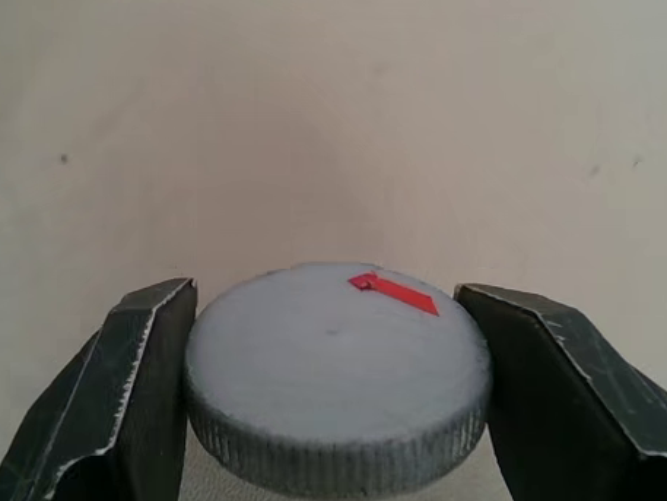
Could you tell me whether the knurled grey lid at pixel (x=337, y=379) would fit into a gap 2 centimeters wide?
no
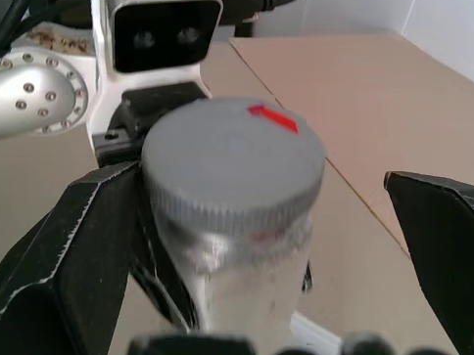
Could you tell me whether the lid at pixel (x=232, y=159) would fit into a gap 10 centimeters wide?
yes
